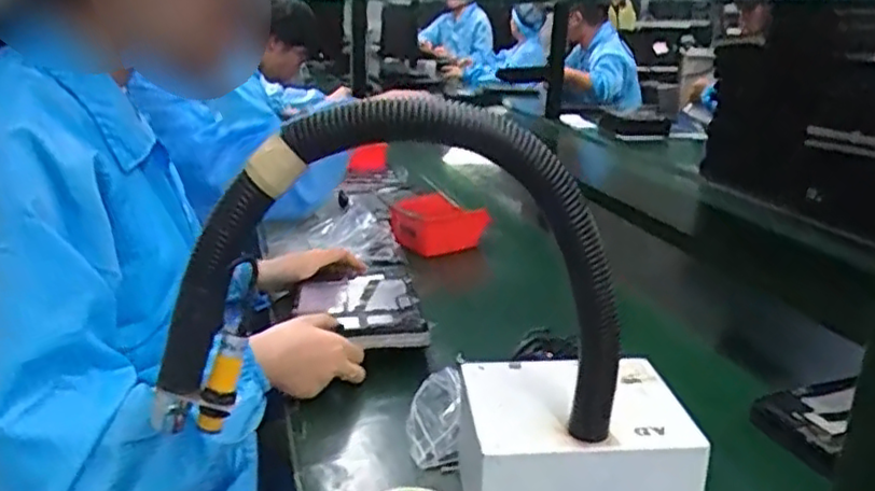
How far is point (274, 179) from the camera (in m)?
0.43
